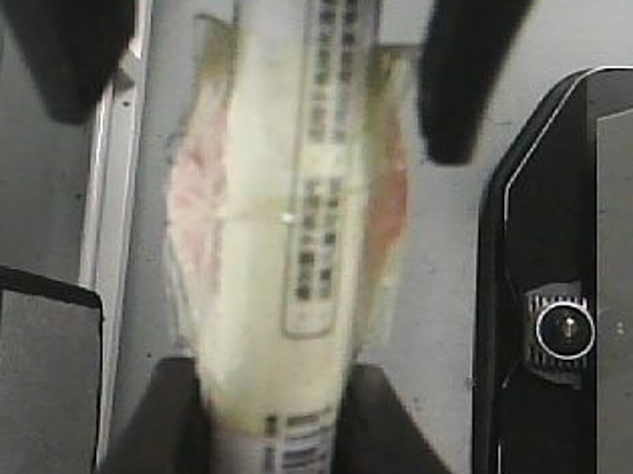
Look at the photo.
**Find the real distance, not the image one, between point (539, 79) and point (414, 340). I need it in cm.**
31.2 cm

**how far away is point (414, 340) from the camera in this shot
I need it in cm.**
104.2 cm

**Need depth of point (1, 173) from the camera. I need it in cm.**
108.3 cm

**From point (1, 173), how far is point (191, 466) (cm)?**
105.0 cm

**In terms of distance to the camera, which is greater: point (539, 79) or point (83, 15)?**
Point (539, 79)

**how far is point (205, 244) from point (83, 15) in real life
I need it in cm.**
2.7 cm

**How far into the scene is point (191, 466), counting from the camera (cm)?**
9.3 cm

